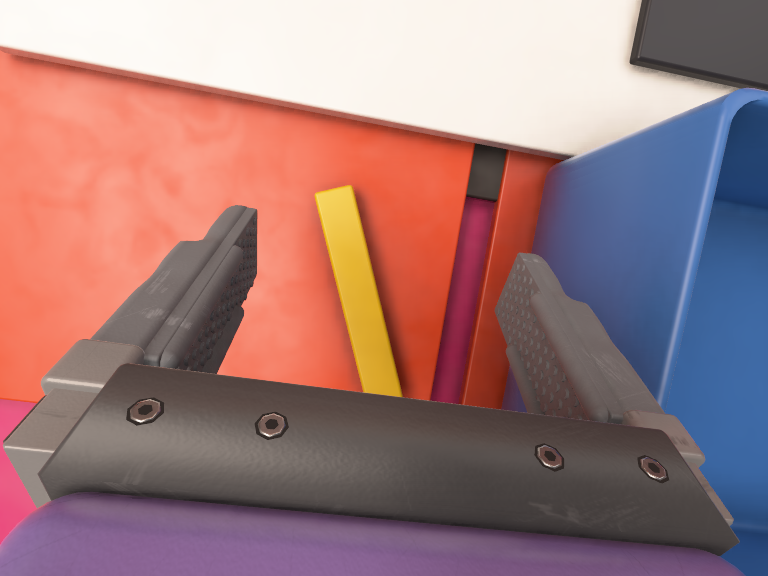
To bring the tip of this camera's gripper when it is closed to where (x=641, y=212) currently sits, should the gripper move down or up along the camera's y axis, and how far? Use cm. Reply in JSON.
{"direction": "up", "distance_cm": 2.0}

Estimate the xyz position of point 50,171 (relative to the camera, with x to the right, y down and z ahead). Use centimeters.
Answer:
(-18.4, -6.4, 22.2)

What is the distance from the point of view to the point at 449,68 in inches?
8.73

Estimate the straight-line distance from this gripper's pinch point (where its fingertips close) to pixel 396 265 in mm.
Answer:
90

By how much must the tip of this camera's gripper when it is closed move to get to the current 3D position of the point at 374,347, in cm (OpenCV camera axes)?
(-0.6, 4.4, 8.0)

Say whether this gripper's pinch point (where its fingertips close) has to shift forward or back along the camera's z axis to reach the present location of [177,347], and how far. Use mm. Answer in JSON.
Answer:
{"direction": "back", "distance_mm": 70}

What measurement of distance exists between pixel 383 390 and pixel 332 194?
11.5 cm

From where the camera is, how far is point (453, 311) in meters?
0.262

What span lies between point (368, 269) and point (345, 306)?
0.025 m

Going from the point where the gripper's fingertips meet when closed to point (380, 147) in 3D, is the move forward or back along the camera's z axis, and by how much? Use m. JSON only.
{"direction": "forward", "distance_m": 0.082}

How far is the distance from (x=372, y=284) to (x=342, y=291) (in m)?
0.017

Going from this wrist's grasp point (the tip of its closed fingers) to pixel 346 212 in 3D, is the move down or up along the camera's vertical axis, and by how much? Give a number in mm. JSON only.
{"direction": "up", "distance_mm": 32}

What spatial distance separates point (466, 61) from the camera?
0.222 m

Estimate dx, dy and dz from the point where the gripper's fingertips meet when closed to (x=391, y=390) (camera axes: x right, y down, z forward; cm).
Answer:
(0.4, 6.9, 8.3)

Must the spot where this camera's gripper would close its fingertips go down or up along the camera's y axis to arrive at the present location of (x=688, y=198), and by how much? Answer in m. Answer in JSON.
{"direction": "up", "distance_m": 0.020}

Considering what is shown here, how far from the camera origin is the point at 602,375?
9.8cm

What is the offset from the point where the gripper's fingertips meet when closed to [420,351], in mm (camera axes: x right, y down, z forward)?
(22, 49, 96)

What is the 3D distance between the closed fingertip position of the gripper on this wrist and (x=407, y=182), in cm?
10.2

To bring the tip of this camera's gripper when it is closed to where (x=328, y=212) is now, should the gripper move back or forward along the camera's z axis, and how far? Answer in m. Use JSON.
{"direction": "forward", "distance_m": 0.070}

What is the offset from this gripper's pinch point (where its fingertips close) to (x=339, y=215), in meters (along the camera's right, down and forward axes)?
(-0.025, -0.031, 0.071)
